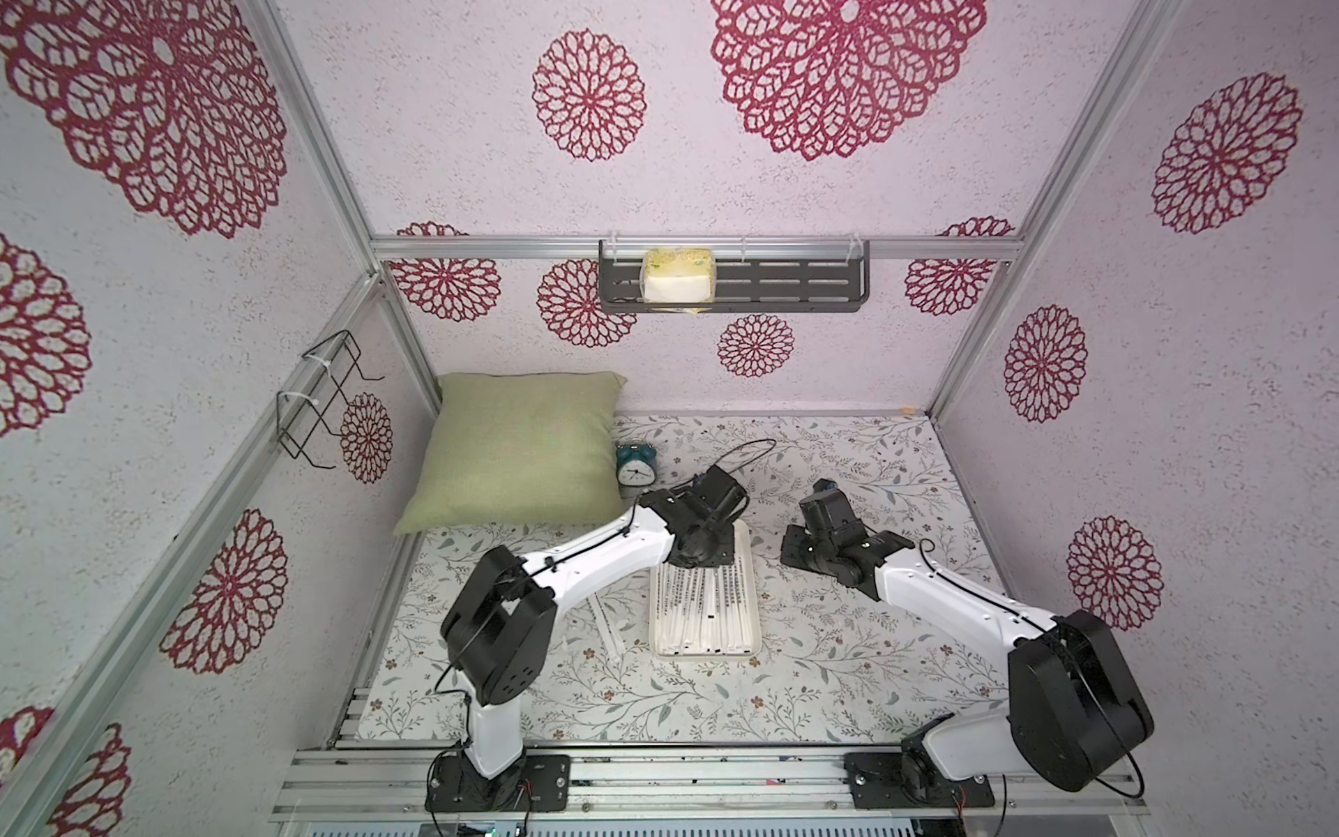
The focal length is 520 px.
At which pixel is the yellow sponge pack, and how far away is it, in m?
(675, 278), 0.923 m
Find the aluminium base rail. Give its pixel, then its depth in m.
(711, 790), 0.758 m
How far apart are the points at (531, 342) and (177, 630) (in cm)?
75.3
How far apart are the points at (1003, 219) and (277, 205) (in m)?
1.19
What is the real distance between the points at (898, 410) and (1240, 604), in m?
0.73
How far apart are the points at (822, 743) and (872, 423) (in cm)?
73.0
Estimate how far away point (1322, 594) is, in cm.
54.4
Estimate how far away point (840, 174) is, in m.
0.88
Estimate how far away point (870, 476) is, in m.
1.13
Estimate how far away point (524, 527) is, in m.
1.04
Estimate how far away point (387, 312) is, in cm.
102.8
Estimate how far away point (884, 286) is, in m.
1.04
